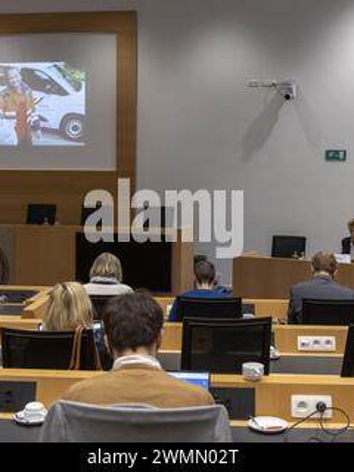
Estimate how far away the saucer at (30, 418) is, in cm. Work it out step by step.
Edge pixels: (13, 417), (45, 417)
Actual size ≈ 12.4 cm
Size in pixels = 45 − 13 = 32 px
Focal length ≈ 710 px
Distance = focal length × actual size ÷ size in pixels = 710 × 12.4 ÷ 32 = 275.1 cm
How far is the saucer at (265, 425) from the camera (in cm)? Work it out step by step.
Edge pixels: (247, 425), (289, 425)
Actual size ≈ 16.7 cm
Size in pixels = 289 − 247 = 42 px
Distance = focal length × actual size ÷ size in pixels = 710 × 16.7 ÷ 42 = 282.3 cm
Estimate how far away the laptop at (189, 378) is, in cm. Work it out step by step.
Edge pixels: (169, 372), (209, 387)
Actual size ≈ 16.4 cm
Size in pixels = √((209 − 169)² + (387 − 372)²) = 43 px
Distance = focal length × actual size ÷ size in pixels = 710 × 16.4 ÷ 43 = 270.8 cm
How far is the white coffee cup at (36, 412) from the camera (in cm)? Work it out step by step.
Edge pixels: (23, 410), (47, 410)
Actual size ≈ 9.5 cm
Size in pixels = 47 − 23 = 24 px
Distance = focal length × actual size ÷ size in pixels = 710 × 9.5 ÷ 24 = 281.0 cm
